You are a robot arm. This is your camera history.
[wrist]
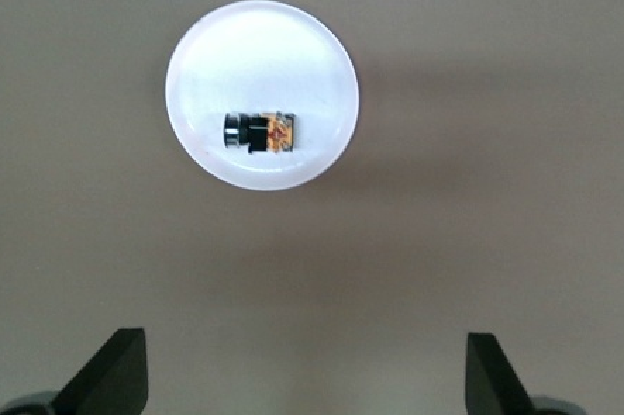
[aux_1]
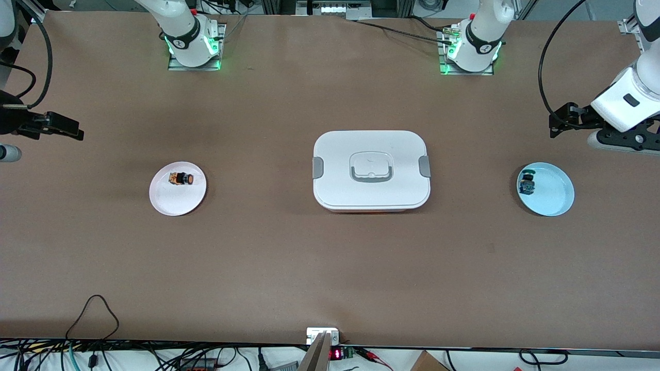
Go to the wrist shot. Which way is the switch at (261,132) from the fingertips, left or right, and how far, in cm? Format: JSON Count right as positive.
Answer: {"right_cm": -6.7}
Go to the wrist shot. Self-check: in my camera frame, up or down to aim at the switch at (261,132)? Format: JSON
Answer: {"estimate": "up"}
